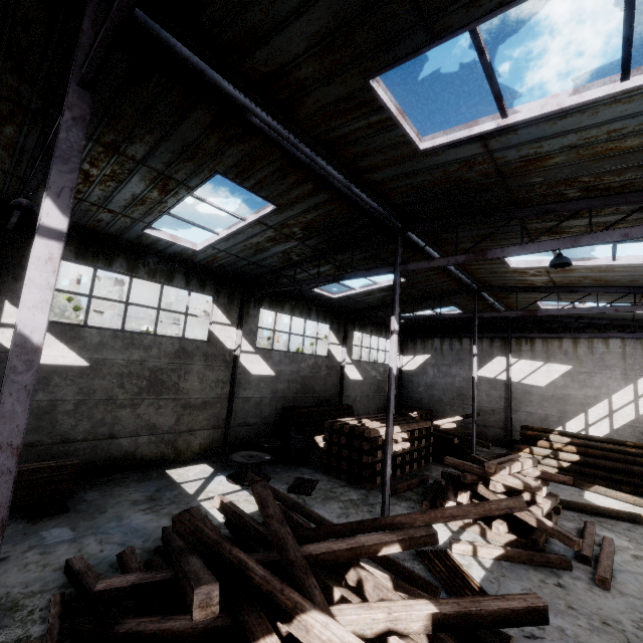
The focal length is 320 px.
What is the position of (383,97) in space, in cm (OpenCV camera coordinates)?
(99, -360, 518)

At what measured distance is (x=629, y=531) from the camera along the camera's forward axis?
9797mm

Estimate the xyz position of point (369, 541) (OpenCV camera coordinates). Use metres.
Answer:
(0.80, 3.70, 5.42)

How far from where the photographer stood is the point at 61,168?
3697 millimetres

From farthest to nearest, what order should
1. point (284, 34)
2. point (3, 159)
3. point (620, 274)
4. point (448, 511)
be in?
point (620, 274) > point (3, 159) > point (448, 511) > point (284, 34)

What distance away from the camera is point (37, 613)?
5027 millimetres

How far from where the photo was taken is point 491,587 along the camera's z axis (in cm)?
661

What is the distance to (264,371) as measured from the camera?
15.9 meters

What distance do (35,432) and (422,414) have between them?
20.5 metres

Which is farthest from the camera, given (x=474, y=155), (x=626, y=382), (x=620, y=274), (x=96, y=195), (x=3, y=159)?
(x=626, y=382)

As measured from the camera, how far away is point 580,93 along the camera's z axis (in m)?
4.64

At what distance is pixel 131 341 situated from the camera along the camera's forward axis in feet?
37.6

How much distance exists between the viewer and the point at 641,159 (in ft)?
18.4

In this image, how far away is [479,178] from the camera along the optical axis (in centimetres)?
691

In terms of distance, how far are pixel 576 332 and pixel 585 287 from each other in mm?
7841

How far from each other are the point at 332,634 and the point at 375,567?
4312 mm

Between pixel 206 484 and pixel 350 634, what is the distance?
872cm

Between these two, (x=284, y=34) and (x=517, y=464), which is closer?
(x=284, y=34)

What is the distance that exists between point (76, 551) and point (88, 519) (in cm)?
141

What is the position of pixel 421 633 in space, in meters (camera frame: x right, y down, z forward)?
(1.23, 3.85, 3.97)

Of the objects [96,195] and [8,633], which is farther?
[96,195]

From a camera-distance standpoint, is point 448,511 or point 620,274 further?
point 620,274

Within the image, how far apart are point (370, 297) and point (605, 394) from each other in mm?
14283
